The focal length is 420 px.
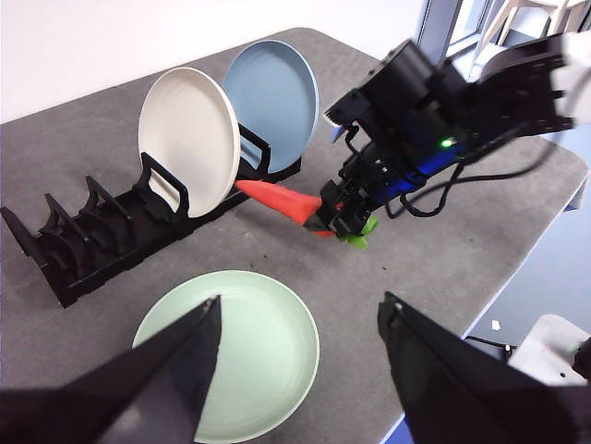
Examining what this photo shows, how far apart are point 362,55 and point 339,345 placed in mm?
787

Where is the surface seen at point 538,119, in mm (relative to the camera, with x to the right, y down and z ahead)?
(188, -82, 336)

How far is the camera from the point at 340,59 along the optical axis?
1022 mm

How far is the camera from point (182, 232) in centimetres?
58.6

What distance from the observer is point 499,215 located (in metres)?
0.682

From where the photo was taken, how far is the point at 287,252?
0.592 m

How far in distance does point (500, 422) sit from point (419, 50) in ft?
1.149

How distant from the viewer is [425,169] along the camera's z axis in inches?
16.04

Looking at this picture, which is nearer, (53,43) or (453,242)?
(453,242)

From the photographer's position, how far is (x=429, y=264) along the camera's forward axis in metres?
0.599

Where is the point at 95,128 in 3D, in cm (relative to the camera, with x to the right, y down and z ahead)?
(-37.0, -16.9, 75.4)

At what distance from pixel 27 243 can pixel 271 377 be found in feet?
1.026

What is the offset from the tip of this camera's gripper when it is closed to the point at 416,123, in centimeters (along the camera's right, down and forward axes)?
(10.2, -11.6, 24.6)

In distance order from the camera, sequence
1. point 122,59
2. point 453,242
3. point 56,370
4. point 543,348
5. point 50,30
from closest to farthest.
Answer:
point 56,370 < point 543,348 < point 453,242 < point 50,30 < point 122,59

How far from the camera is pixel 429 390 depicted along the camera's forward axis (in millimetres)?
96

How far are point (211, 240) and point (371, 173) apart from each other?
0.873 ft

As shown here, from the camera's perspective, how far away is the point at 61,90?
0.785 metres

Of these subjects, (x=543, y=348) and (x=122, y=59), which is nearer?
(x=543, y=348)

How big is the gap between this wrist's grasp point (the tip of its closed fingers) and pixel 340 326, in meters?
0.402

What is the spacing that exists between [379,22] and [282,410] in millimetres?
1339

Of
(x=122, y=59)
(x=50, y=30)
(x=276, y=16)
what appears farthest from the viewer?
(x=276, y=16)

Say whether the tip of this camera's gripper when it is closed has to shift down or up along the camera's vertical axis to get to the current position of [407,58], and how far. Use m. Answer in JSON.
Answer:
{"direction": "up", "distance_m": 0.166}

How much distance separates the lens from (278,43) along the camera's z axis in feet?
2.096

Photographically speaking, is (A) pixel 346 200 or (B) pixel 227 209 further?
(B) pixel 227 209

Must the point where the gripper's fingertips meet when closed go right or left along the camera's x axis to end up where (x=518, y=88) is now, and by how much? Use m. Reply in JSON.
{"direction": "right", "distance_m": 0.169}

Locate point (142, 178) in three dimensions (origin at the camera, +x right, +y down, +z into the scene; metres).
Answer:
(-0.232, -0.063, 0.611)

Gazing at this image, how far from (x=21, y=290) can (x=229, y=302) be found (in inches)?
9.97
